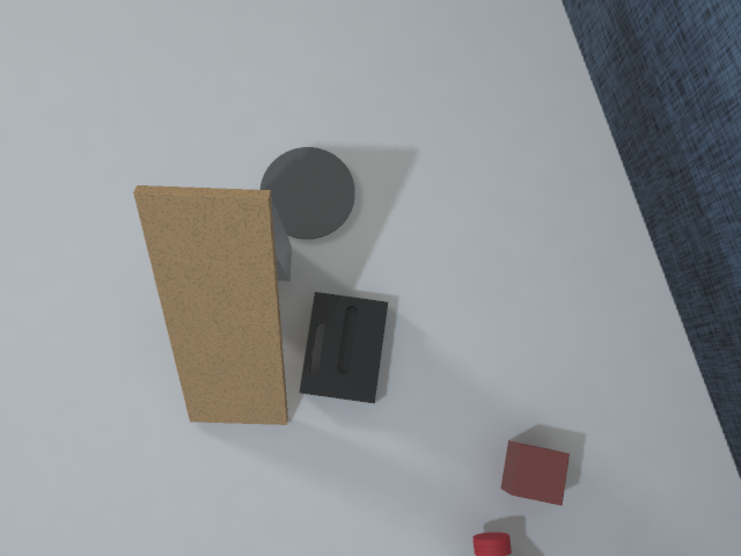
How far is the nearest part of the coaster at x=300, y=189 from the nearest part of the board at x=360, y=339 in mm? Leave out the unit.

52

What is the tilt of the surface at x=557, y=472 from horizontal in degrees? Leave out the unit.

0

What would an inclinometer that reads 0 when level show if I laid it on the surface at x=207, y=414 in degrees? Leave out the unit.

52

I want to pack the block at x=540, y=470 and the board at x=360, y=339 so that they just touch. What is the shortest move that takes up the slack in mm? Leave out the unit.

122

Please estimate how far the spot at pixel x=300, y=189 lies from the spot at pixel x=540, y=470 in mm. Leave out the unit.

322

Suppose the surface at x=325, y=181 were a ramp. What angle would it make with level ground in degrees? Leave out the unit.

0

